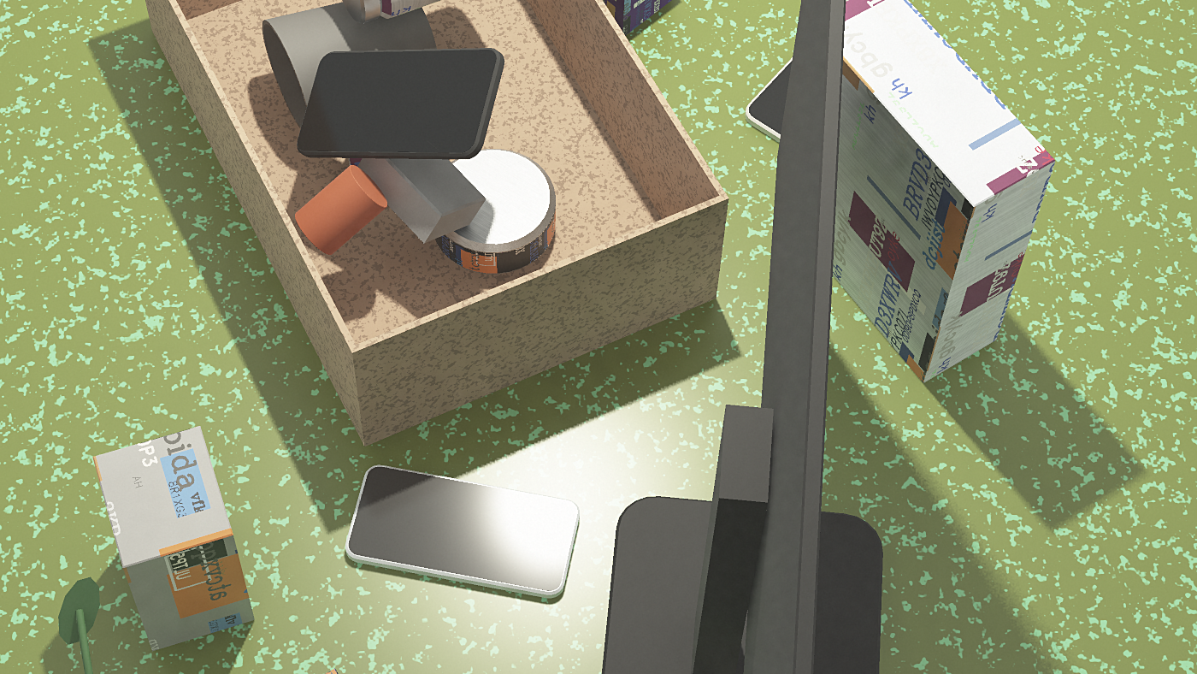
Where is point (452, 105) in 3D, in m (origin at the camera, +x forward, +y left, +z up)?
(1.481, 0.093, 0.147)

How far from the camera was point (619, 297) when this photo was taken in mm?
1513

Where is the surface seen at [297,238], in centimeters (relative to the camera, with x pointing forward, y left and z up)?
(145.3, 18.8, 6.2)

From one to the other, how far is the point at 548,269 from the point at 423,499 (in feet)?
0.561

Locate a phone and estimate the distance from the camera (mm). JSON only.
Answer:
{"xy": [463, 531], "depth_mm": 1475}

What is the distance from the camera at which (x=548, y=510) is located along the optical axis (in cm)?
148.4

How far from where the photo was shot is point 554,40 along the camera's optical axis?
5.508 feet

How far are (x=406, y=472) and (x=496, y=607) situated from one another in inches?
4.27

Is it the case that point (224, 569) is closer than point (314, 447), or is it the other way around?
point (224, 569)

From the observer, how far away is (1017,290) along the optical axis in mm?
1588

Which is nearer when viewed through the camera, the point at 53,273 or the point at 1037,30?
the point at 53,273

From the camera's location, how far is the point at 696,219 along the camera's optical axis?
1478 mm

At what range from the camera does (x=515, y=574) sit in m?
1.461

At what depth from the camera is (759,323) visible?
5.148 ft

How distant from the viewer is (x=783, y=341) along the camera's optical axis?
120.5 centimetres

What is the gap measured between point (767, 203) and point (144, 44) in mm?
464

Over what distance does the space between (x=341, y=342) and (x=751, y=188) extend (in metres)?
0.345

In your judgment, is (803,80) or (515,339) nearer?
(803,80)
